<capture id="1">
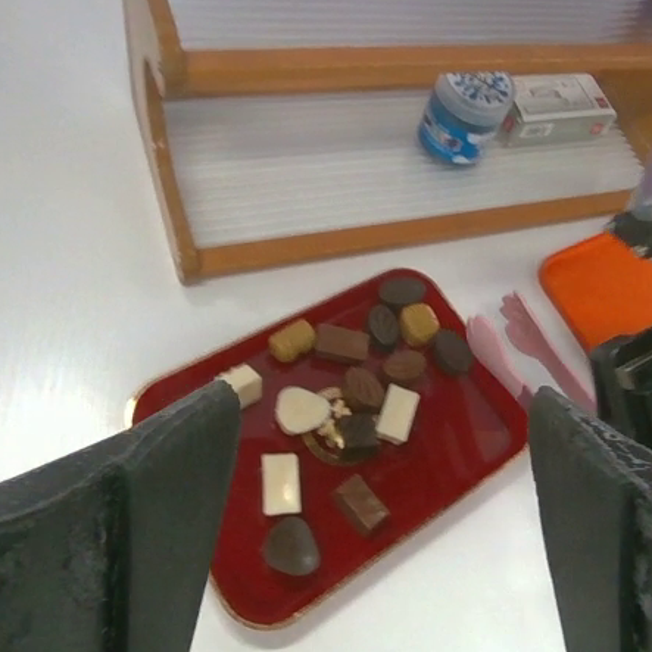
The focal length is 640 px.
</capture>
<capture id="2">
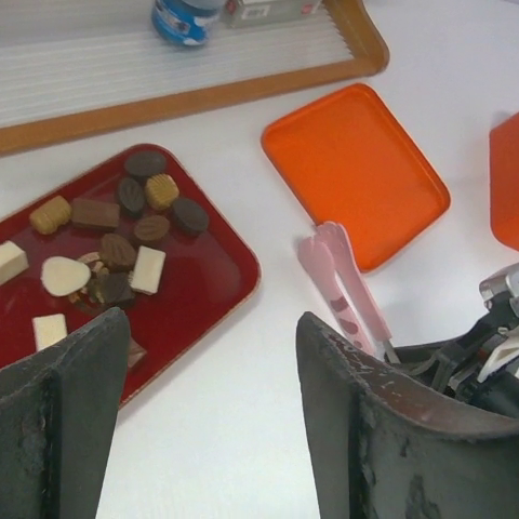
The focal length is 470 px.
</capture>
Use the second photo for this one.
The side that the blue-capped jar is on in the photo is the left.
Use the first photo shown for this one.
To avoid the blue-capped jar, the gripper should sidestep left.
